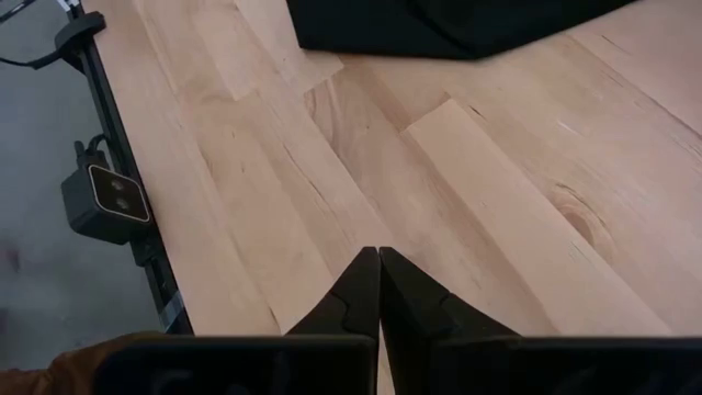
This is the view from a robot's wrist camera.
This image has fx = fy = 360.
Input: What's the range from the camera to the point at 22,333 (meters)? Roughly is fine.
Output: 1.26 meters
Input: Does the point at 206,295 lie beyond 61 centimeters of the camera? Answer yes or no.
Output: no
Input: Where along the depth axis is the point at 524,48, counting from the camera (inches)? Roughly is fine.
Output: 10 inches
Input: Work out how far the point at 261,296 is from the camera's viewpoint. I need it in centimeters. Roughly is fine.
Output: 24 centimeters
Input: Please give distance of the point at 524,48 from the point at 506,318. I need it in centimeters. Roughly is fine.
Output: 19 centimeters
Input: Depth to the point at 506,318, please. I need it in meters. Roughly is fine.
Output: 0.20 meters
